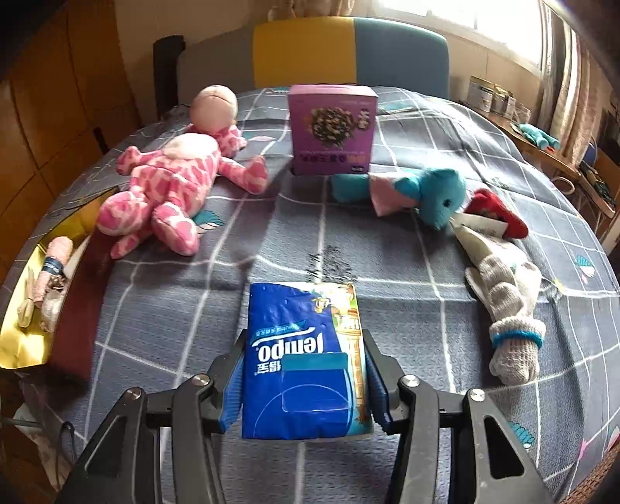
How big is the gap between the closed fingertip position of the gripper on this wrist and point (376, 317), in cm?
7.1

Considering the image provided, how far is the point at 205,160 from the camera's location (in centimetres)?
24.2

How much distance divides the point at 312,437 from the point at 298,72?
975mm

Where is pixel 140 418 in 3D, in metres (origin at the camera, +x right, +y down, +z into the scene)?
(-0.053, 0.047, 0.051)

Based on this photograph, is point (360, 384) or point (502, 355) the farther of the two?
point (502, 355)

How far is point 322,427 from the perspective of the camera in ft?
0.247

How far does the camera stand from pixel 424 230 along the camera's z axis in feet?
0.784

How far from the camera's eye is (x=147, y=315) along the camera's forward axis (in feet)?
0.601

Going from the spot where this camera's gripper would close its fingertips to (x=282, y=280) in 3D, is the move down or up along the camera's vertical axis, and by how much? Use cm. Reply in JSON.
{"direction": "up", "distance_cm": 2.9}

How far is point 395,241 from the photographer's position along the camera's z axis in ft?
0.755

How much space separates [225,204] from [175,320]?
15.6 cm

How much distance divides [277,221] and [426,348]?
187 millimetres

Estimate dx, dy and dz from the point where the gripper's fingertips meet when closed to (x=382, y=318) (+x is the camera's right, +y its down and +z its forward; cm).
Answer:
(5.9, 0.1, 4.6)

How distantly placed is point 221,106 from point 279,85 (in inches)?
25.30

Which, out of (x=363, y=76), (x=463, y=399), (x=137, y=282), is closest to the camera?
(x=463, y=399)

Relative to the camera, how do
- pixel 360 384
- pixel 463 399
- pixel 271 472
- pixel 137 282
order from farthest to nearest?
pixel 137 282
pixel 271 472
pixel 360 384
pixel 463 399

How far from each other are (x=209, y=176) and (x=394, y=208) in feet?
0.715

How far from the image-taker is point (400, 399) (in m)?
0.069

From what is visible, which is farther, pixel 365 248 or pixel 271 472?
pixel 365 248

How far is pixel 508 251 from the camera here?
17.7cm

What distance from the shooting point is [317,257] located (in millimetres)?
219

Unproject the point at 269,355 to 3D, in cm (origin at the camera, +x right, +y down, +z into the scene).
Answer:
(-1.5, 3.5, 9.2)

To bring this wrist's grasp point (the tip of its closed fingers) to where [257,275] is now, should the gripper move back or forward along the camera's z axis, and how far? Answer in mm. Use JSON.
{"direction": "forward", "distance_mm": 60}

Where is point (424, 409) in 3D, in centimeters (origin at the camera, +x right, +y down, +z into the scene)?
(3.8, 4.4, 5.9)

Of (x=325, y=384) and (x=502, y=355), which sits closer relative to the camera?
(x=325, y=384)

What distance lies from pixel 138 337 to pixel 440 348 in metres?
0.255

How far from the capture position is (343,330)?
0.325 feet
